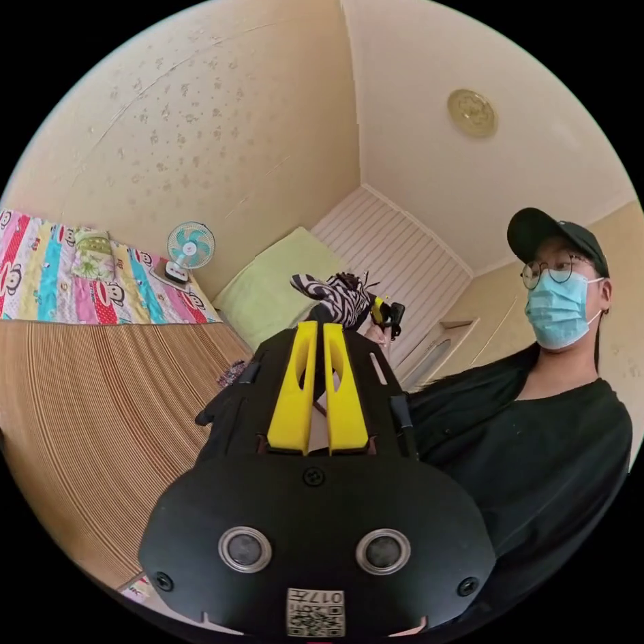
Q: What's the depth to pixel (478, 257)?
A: 2.13m
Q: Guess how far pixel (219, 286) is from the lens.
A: 2.16m
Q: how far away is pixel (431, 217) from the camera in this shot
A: 2.35m
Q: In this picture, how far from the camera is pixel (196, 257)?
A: 1.26m
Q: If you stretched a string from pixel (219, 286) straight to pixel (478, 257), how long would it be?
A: 3.55m
